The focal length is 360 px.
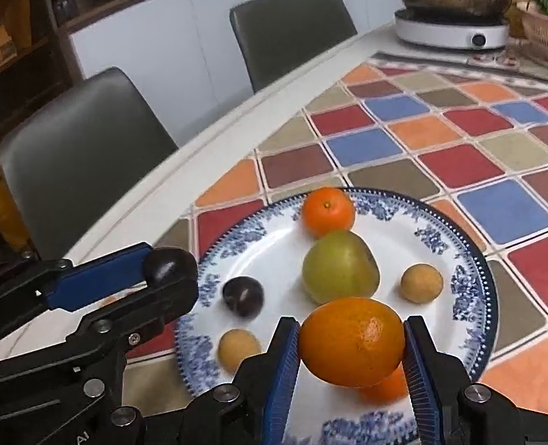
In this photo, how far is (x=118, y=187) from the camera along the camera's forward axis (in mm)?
736

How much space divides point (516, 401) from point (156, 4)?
1094 mm

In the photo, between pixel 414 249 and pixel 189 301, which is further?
pixel 414 249

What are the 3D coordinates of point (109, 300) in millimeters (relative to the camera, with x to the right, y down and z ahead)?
(-133, 59, 257)

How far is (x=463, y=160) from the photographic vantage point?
12.34 inches

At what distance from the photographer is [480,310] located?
0.184m

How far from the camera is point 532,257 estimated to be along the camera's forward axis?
0.212 meters

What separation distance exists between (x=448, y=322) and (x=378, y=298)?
5.0cm

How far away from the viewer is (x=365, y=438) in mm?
153

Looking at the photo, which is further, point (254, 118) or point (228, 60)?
point (228, 60)

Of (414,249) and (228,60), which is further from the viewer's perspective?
(228,60)

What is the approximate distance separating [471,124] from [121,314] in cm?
40.5

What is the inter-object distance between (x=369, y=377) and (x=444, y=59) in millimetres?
621

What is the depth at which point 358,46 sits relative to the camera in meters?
0.674

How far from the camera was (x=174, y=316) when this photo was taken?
140 mm

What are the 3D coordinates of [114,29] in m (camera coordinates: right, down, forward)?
(-0.443, -0.493, 0.765)

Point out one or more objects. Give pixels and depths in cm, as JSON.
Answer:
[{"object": "green pear", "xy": [340, 267], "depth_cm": 20.7}, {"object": "dark plum", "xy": [168, 266], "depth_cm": 14.9}, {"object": "orange", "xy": [351, 342], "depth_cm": 10.0}]

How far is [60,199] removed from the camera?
2.191ft
